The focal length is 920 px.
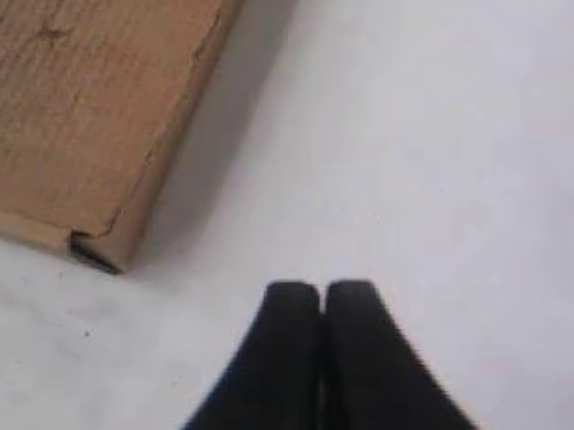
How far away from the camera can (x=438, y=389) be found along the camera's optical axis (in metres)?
0.091

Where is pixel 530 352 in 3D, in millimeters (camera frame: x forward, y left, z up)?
(254, -66, -37)

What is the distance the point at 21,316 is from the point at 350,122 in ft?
0.366

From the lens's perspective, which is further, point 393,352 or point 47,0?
point 47,0

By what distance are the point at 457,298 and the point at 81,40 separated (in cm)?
14.5

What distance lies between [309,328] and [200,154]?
18.5 cm

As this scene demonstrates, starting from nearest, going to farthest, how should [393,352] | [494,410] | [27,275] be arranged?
[393,352] < [494,410] < [27,275]

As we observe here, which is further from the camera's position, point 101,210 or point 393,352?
point 101,210

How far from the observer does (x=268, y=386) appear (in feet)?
0.301

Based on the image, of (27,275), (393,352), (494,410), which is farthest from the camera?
(27,275)

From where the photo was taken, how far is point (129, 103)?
0.289 m

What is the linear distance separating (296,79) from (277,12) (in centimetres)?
2.6

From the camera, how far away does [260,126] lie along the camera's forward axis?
0.931 feet

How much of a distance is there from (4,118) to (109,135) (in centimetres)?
3.5

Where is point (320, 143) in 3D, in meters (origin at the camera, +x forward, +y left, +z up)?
(0.280, -0.010, 0.022)

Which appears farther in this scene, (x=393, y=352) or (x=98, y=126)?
(x=98, y=126)

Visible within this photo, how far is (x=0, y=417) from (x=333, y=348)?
0.627 feet

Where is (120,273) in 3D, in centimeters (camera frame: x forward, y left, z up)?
(27.4, 4.8, -1.7)

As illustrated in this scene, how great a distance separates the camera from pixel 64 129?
29.0cm

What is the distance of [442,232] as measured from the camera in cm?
26.6

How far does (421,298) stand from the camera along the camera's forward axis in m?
0.262

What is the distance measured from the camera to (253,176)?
27.9 cm

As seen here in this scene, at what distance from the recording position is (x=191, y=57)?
293 millimetres
